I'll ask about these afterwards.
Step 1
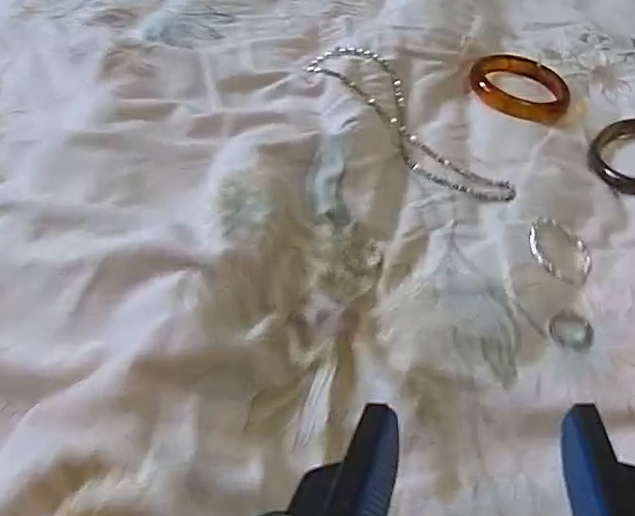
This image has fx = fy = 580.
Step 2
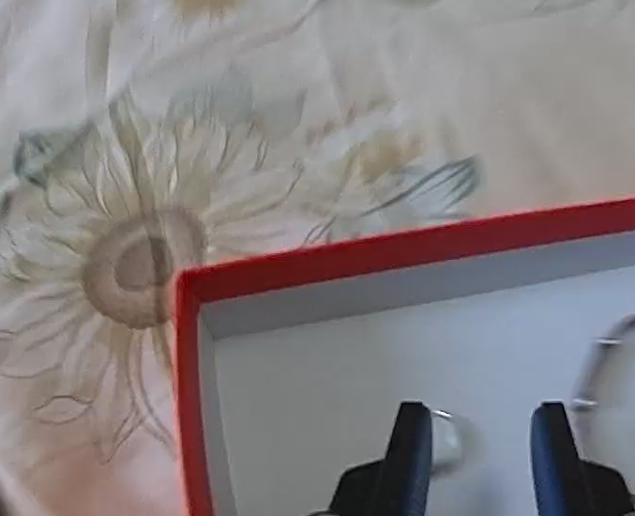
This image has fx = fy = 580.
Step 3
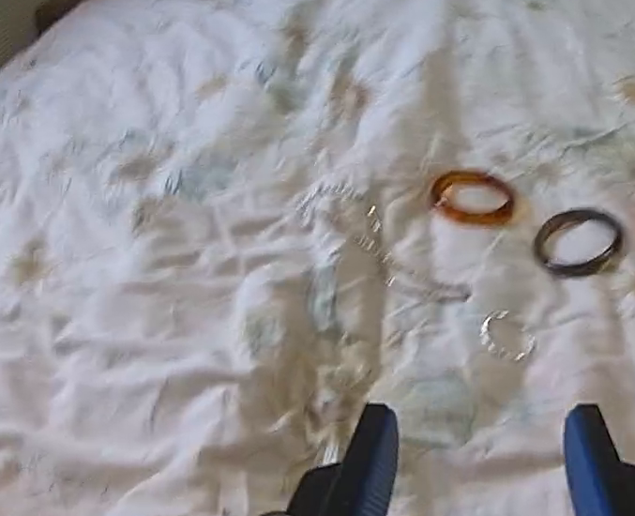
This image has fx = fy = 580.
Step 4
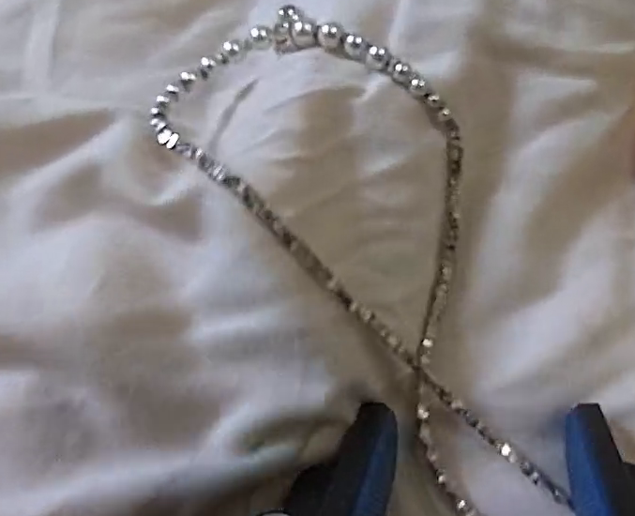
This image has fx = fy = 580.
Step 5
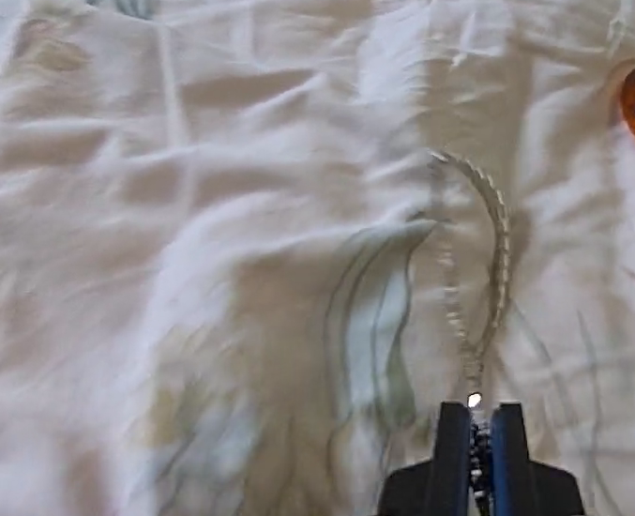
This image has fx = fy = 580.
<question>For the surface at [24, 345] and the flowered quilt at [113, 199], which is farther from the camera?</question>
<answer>The flowered quilt at [113, 199]</answer>
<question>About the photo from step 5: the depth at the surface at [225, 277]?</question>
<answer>158 millimeters</answer>
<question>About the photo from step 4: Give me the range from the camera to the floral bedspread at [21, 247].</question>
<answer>105 millimeters</answer>
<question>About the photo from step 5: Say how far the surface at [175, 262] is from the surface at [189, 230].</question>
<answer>13 millimeters</answer>
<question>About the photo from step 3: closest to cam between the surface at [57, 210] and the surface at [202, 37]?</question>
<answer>The surface at [57, 210]</answer>
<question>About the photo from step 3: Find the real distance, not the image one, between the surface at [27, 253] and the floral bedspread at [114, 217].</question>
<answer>99 millimeters</answer>
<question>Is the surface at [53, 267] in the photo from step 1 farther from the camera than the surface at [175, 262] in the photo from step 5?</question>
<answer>Yes</answer>
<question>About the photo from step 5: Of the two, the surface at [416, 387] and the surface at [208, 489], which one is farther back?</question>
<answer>The surface at [416, 387]</answer>
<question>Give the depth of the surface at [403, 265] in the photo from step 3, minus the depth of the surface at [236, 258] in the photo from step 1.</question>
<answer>191 millimeters</answer>
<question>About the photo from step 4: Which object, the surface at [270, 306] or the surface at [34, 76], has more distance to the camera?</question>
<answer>The surface at [34, 76]</answer>
